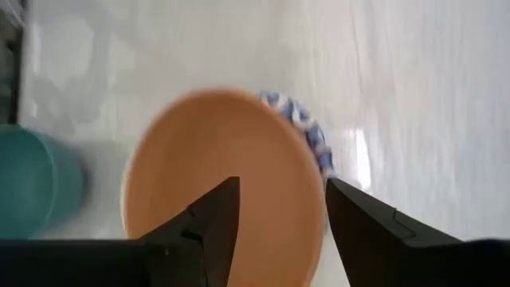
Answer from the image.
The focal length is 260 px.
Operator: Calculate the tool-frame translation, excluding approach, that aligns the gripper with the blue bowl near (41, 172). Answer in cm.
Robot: Left by 32.6 cm, down by 11.3 cm.
